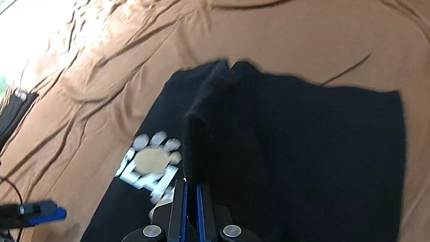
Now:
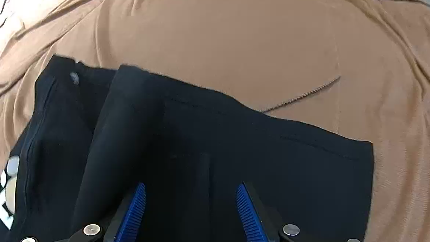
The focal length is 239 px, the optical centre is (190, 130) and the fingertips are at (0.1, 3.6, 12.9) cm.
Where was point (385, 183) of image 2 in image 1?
[414, 118]
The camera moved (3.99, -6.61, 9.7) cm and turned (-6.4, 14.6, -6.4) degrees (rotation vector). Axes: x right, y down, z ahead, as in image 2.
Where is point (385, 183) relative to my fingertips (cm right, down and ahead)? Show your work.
Same point in image 1: (414, 118)
Lens distortion: too large to triangulate
Depth ~ 17.1 cm
Right of the camera ~ 19.1 cm
Down from the camera ~ 5.1 cm
Offset = (right, down, depth) - fingertips = (19.1, 5.1, 17.1) - (0.1, 3.6, 12.9) = (19.0, 1.5, 4.2) cm
Between the fingers? no
